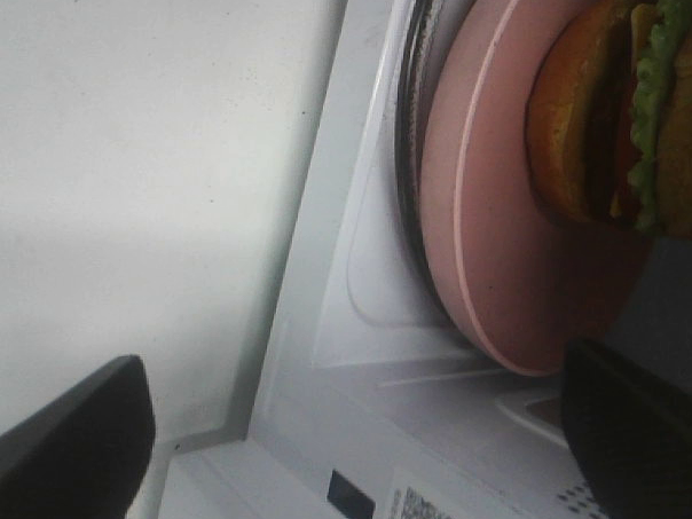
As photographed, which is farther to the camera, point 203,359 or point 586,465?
point 203,359

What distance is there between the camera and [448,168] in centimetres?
19.2

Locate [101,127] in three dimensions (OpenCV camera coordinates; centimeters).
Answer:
(-7.7, -4.2, 18.1)

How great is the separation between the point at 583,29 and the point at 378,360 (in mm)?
166

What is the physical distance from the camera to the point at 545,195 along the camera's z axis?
0.878 feet

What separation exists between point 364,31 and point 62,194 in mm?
120

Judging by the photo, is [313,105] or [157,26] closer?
[157,26]

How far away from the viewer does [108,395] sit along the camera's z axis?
0.341ft

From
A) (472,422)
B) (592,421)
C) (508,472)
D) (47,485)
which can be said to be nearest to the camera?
(47,485)

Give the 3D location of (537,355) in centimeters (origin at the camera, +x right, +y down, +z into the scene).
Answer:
(9.1, 4.5, 27.4)

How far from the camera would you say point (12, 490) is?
0.075 m

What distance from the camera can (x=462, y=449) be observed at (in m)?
0.187

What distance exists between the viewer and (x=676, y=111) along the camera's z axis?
0.213m

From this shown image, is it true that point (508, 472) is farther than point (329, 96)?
No

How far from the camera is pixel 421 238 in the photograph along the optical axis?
0.745ft

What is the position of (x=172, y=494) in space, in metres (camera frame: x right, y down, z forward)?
(-0.064, 0.086, 0.216)

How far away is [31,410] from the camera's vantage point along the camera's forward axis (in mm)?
86

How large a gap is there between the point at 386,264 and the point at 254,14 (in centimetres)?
10.8

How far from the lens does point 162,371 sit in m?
0.222

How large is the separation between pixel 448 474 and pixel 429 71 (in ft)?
0.460

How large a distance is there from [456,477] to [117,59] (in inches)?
6.43

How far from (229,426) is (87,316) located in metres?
0.085

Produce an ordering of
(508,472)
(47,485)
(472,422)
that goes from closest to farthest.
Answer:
1. (47,485)
2. (508,472)
3. (472,422)
